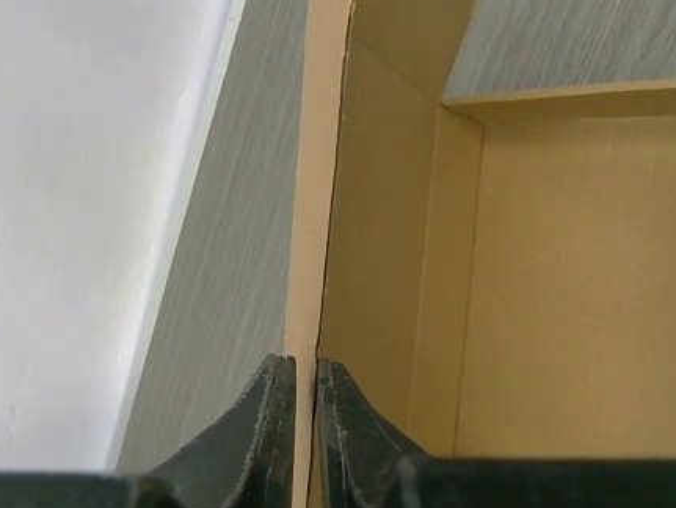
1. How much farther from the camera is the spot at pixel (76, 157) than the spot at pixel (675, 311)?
Approximately 172mm.
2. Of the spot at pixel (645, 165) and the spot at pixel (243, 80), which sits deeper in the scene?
The spot at pixel (243, 80).
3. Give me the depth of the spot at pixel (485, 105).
Approximately 355mm.
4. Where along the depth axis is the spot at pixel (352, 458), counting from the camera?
Approximately 82mm.
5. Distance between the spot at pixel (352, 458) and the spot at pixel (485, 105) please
Approximately 305mm.
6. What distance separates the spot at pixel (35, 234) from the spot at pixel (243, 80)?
Approximately 220mm.
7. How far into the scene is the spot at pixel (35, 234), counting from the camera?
Approximately 513mm.
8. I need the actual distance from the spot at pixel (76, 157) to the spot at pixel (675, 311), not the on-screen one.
Approximately 455mm.
